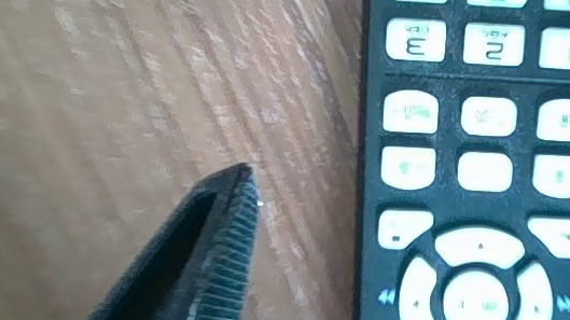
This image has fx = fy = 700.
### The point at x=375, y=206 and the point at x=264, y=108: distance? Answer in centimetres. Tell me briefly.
The 3D distance between the point at x=375, y=206 and the point at x=264, y=108 comes to 3.6 cm.

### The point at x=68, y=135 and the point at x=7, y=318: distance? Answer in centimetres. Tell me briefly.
The 3D distance between the point at x=68, y=135 and the point at x=7, y=318 comes to 4.6 cm.

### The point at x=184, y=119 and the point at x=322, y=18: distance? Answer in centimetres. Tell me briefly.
The 3D distance between the point at x=184, y=119 and the point at x=322, y=18 comes to 3.8 cm.

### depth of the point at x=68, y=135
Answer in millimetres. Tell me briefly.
The camera is separated from the point at x=68, y=135 by 169 mm.

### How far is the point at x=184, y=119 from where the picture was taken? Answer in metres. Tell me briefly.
From the viewpoint of this photo, the point at x=184, y=119 is 0.162 m away.

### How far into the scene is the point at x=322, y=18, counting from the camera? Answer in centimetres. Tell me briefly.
The distance from the camera to the point at x=322, y=18 is 15.2 cm.

